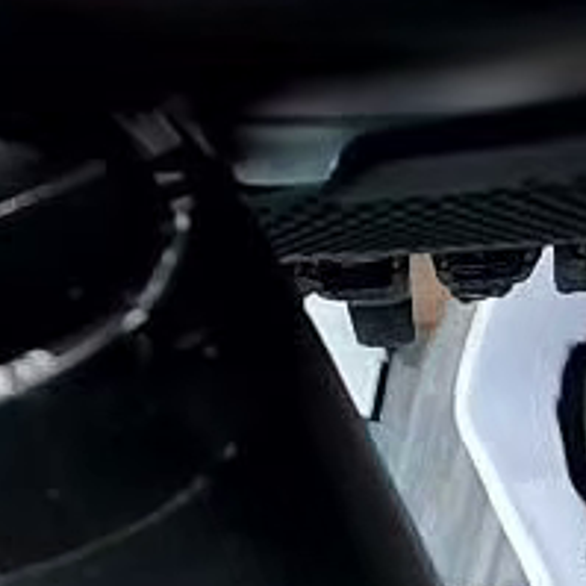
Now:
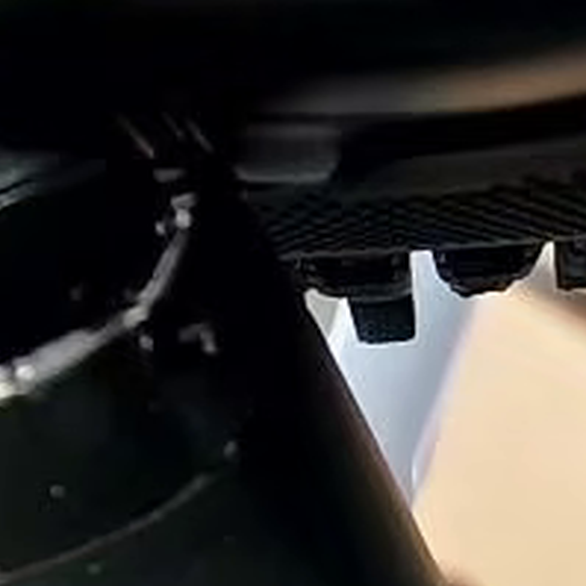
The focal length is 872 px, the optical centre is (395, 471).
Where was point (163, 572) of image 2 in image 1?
on the gripper
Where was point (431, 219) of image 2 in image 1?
on the gripper
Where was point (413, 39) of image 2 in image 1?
on the gripper
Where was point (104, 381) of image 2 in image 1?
on the gripper
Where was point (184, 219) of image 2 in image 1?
on the gripper
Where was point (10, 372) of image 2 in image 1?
on the gripper
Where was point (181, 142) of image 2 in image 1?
on the gripper
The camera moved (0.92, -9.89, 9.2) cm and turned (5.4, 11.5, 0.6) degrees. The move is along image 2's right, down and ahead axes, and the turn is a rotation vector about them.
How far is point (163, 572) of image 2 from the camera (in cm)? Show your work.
Same point in image 1: it moves with the camera, so can't triangulate
Estimated depth ≈ 6.3 cm
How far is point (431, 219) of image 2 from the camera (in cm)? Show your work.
Same point in image 1: it moves with the camera, so can't triangulate
Estimated depth ≈ 7.9 cm
